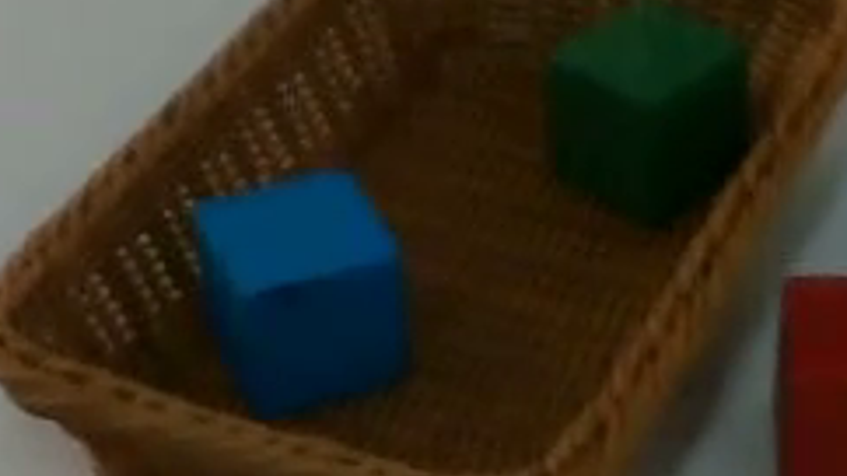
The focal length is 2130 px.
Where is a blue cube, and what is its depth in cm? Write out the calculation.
Pixel: (302, 295)
Edges: (276, 185), (334, 402)
Size in the image = sqrt((334 - 276)^2 + (402 - 185)^2) = 225 px
Real size ≈ 6.8 cm
Distance = focal length * real size / size in the image = 2130 * 6.8 / 225 = 64.4 cm
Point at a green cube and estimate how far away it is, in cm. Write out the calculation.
Pixel: (652, 85)
Edges: (595, 199), (697, 20)
Size in the image = sqrt((697 - 595)^2 + (199 - 20)^2) = 206 px
Real size ≈ 6.9 cm
Distance = focal length * real size / size in the image = 2130 * 6.9 / 206 = 71.3 cm
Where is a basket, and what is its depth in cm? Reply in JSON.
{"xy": [561, 320], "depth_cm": 67.8}
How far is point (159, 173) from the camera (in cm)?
66.3
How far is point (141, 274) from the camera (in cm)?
66.0
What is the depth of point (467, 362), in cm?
66.4
